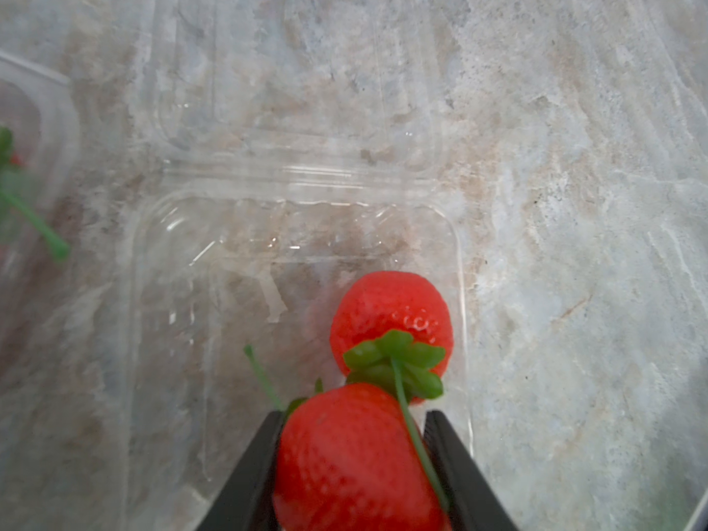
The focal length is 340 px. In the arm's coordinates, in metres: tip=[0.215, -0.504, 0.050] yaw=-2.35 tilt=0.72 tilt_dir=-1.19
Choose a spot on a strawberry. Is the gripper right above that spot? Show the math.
Strawberry: at (351, 470)
Where the gripper would land: (355, 424)
Gap right in the image ≈ -0.008 m
Gap up in the image ≈ 0.000 m
Image right, in the arm's axes = (cos(yaw), sin(yaw)) = (cos(-2.35), sin(-2.35)) = (-0.703, -0.711)
Image up, in the arm's axes = (-sin(yaw), cos(yaw)) = (0.711, -0.703)
Move = gap right * image right + gap up * image up = -0.008 * (-0.703, -0.711) + 0.000 * (0.711, -0.703) = (0.006, 0.006) m
New position = tip + move = (0.215, -0.504) + (0.006, 0.006) = (0.221, -0.498) m
Length of the move = sqrt(0.006^2 + 0.006^2) = 0.008 m
Lined up (within 0.02 m)? 0.008 < 0.02, so yes
